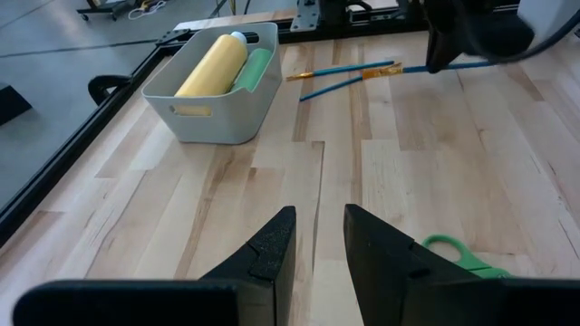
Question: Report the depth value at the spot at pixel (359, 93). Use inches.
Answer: 16.7 inches.

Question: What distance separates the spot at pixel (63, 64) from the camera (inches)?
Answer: 122.3 inches.

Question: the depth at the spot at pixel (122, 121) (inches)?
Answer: 18.8 inches.

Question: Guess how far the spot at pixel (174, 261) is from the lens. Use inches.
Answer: 11.3 inches.

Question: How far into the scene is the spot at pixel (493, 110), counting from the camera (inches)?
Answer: 14.0 inches.

